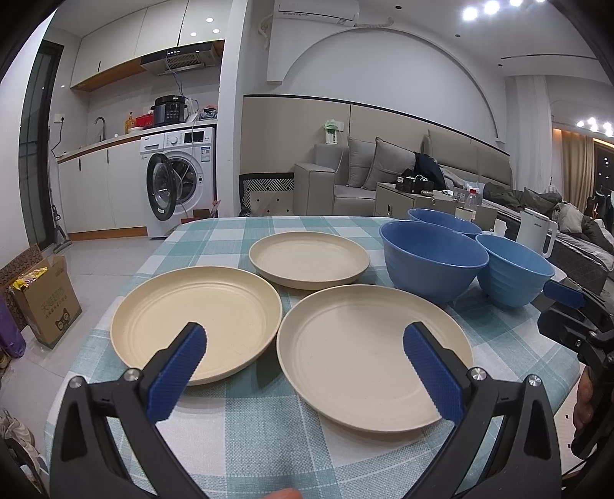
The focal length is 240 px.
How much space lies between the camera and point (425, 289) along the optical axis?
0.264 meters

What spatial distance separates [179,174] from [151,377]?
1.801 meters

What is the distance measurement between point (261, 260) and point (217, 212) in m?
1.499

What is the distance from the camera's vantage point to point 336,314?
266 mm

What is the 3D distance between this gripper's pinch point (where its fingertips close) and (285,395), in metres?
0.096

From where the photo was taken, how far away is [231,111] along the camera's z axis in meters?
1.412

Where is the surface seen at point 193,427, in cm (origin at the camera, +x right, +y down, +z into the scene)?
(-8.8, 13.4, 13.2)

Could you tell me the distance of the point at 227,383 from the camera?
0.586 ft

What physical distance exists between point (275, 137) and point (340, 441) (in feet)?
7.494

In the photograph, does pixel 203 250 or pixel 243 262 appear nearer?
pixel 243 262

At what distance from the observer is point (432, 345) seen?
8.6 centimetres

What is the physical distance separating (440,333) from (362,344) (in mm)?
96

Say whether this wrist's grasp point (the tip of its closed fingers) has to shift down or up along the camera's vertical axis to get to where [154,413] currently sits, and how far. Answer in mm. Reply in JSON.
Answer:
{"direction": "down", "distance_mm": 18}

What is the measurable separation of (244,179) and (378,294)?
2.097 metres

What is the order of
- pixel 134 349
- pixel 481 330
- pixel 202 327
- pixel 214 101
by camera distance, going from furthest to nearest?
pixel 214 101
pixel 481 330
pixel 134 349
pixel 202 327

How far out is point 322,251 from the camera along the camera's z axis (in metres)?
0.449

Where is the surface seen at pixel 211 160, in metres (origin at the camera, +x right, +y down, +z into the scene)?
(-0.678, -0.684, 1.514)

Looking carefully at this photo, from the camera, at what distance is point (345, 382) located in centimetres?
18.4

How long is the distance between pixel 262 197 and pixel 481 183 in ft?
8.009

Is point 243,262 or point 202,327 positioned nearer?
point 202,327

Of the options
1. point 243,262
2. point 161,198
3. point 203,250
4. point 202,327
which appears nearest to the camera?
point 202,327

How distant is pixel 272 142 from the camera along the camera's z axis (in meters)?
2.039

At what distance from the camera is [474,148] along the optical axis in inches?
87.00

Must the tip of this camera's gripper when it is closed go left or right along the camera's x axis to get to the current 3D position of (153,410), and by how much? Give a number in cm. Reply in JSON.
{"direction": "left", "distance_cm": 5.0}

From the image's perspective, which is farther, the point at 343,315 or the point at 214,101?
the point at 214,101

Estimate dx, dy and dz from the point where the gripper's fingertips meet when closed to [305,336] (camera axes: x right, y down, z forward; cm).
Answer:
(0.1, 4.8, 10.1)

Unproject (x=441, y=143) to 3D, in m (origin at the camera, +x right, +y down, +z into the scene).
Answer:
(1.536, -1.261, 2.127)
